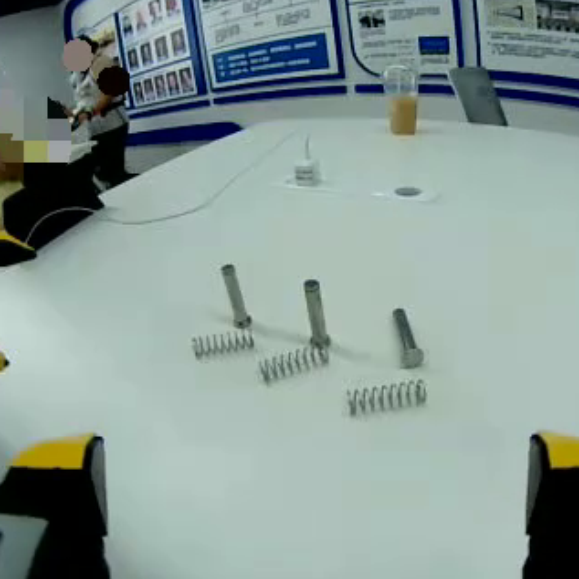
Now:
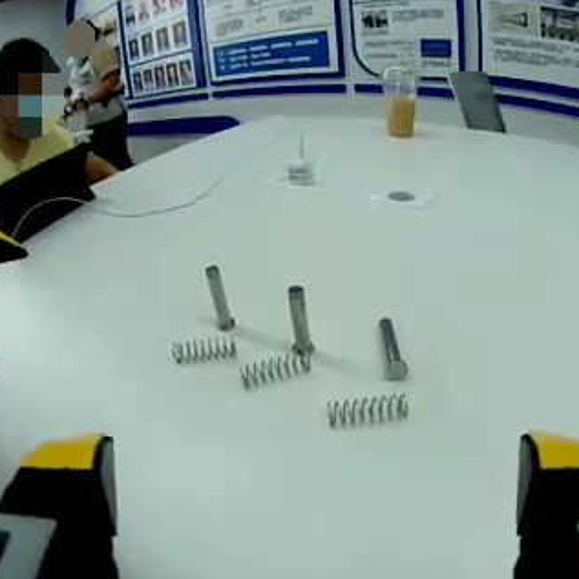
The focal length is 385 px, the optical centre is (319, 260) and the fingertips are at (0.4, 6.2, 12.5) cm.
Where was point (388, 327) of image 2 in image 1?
[403, 317]
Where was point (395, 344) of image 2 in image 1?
[410, 333]
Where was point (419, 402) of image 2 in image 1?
[436, 388]
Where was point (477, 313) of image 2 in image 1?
[488, 301]
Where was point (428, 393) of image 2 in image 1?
[445, 379]
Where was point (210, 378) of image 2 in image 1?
[228, 372]
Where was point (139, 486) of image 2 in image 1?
[149, 485]
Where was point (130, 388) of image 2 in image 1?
[148, 385]
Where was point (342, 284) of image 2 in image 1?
[352, 278]
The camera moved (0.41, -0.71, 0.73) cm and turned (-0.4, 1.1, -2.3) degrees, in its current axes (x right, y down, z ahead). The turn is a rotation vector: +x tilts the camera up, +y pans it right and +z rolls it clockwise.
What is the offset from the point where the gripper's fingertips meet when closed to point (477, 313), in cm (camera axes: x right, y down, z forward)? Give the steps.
In image 1: (488, 301)
Lens distortion: too large to triangulate
Estimated depth ≈ 31.8 cm
Right of the camera ≈ 14.0 cm
Down from the camera ≈ 4.7 cm
From the fingertips = (right, down, depth) - fingertips = (14.0, 4.7, 31.8) - (0.4, 6.2, 12.5) = (13.6, -1.5, 19.3) cm
Would closing now pinch that exact spot? no
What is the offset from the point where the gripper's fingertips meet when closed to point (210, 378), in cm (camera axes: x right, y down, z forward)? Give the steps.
In image 1: (228, 372)
Lens distortion: too large to triangulate
Estimated depth ≈ 27.4 cm
Right of the camera ≈ -8.2 cm
Down from the camera ≈ 9.0 cm
From the fingertips = (right, down, depth) - fingertips = (-8.2, 9.0, 27.4) - (0.4, 6.2, 12.5) = (-8.6, 2.8, 14.9) cm
Would closing now pinch that exact spot? no
